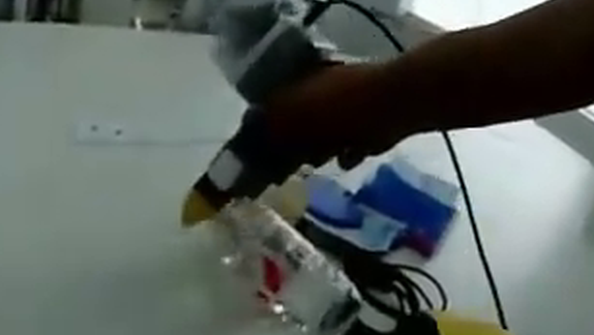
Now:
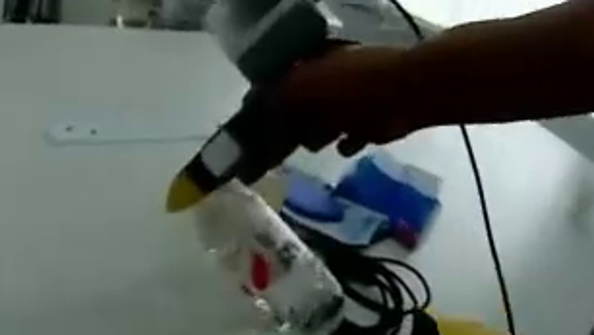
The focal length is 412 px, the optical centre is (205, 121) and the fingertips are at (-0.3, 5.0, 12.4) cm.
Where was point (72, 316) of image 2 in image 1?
[84, 315]
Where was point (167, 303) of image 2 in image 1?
[179, 304]
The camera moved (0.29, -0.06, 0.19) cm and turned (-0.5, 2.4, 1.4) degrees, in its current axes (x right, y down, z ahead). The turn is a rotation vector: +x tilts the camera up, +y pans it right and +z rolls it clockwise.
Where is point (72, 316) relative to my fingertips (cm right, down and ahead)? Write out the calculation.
Same point in image 1: (84, 315)
Lens distortion: too large to triangulate
Estimated depth ~ 27.7 cm
Right of the camera ~ -10.1 cm
Down from the camera ~ 14.8 cm
From the fingertips = (right, down, depth) - fingertips = (-10.1, 14.8, 27.7) - (-0.3, 5.0, 12.4) = (-9.8, 9.8, 15.3) cm
Between the fingers? no
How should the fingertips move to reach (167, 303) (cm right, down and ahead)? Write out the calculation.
Same point in image 1: (179, 304)
Lens distortion: too large to triangulate
Estimated depth ~ 30.7 cm
Right of the camera ~ -3.1 cm
Down from the camera ~ 14.6 cm
From the fingertips = (right, down, depth) - fingertips = (-3.1, 14.6, 30.7) - (-0.3, 5.0, 12.4) = (-2.8, 9.6, 18.3) cm
Between the fingers? no
